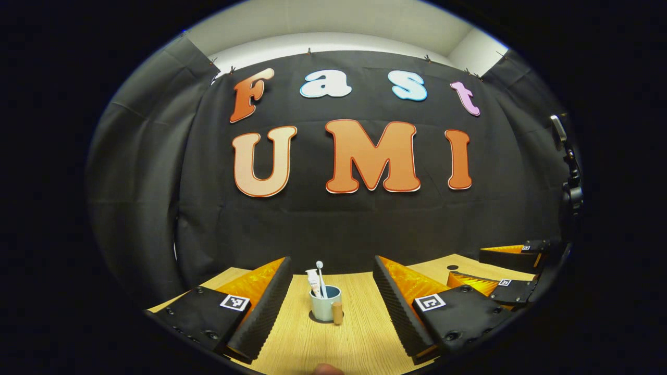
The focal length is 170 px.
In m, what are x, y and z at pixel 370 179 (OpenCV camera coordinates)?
(0.154, -0.053, 0.649)

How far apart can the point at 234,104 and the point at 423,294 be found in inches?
42.32

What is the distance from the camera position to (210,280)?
18.97 inches

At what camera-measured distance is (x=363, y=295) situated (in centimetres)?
48.7

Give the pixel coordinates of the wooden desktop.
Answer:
(338, 344)

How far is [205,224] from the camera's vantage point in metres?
0.603

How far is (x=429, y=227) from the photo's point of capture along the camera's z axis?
0.654 m

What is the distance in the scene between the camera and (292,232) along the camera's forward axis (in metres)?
0.661

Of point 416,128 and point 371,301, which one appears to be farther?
point 416,128

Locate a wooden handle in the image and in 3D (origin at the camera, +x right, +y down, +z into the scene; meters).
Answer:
[337,313], at (0.014, 0.344, 0.306)

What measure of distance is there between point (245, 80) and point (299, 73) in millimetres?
344

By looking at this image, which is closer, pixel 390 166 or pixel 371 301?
pixel 371 301

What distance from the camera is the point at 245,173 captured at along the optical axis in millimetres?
664

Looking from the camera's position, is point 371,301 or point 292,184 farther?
point 292,184

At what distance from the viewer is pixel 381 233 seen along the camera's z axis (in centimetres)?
66.1

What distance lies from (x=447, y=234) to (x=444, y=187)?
0.891 ft

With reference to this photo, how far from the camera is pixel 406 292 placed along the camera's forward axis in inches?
3.09

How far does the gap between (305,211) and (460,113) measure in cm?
100.3

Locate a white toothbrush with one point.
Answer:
(320, 277)

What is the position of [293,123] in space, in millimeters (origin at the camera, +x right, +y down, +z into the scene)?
(-168, -334, 658)
